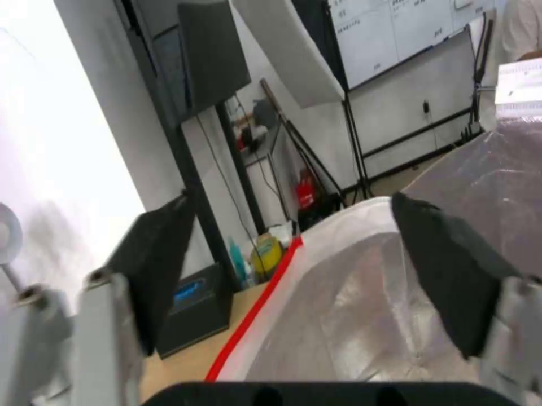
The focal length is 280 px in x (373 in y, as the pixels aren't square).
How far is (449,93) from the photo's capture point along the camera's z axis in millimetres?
2733

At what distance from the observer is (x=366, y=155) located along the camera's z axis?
2.963m

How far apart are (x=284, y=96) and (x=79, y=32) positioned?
7.613ft

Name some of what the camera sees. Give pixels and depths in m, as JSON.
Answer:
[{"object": "black rectangular box", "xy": [195, 310], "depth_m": 0.686}]

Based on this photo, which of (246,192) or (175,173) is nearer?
(175,173)

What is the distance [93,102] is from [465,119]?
314.9cm

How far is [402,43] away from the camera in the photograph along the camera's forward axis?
2447 mm

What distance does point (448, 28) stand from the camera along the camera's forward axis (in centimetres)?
238.7

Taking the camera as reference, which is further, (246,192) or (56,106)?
(246,192)

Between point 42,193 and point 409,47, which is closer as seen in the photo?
point 42,193

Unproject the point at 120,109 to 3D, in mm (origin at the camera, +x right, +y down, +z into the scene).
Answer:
(-427, -194, 776)

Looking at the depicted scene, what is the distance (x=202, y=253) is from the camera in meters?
1.000

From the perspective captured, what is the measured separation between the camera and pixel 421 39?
2426 mm

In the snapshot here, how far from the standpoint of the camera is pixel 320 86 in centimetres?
162.8

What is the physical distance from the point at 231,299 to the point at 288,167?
193.5 centimetres

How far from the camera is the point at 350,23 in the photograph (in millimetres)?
2456

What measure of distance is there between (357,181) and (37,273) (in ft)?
9.104

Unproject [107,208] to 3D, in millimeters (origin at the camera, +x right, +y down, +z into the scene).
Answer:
(-478, 16, 799)
